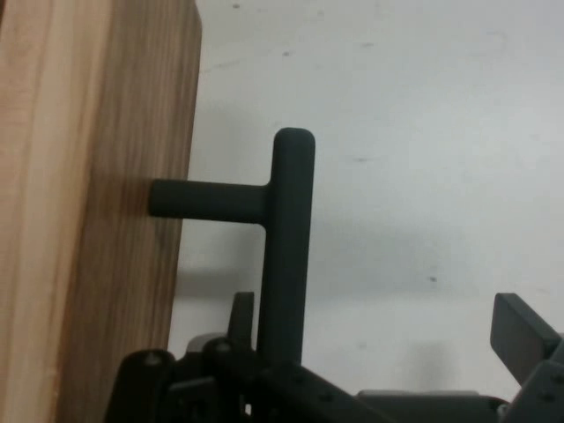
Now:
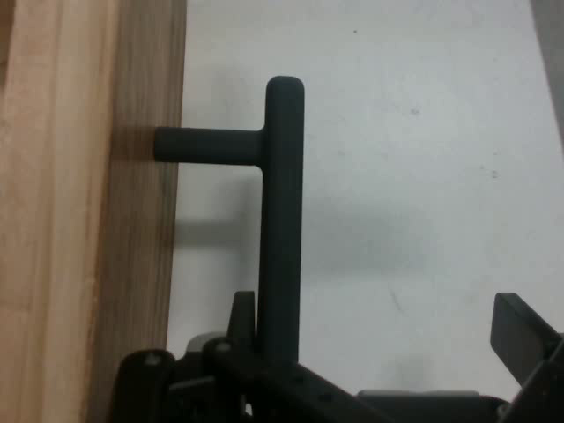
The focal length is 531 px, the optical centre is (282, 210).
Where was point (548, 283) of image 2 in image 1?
out of view
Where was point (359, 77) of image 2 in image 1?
out of view
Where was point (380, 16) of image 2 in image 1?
out of view
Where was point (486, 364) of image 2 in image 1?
out of view
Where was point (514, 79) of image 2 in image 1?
out of view
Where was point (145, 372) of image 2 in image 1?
on the gripper
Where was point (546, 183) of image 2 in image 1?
out of view
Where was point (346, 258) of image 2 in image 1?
out of view
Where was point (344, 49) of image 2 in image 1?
out of view
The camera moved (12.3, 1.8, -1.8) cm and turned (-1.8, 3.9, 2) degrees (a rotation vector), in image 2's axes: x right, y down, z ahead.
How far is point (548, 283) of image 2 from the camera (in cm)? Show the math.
Match in image 1: out of view, so can't triangulate
Estimated depth ~ 26.5 cm
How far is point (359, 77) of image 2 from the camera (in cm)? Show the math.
Match in image 1: out of view, so can't triangulate
Estimated depth ~ 28.3 cm
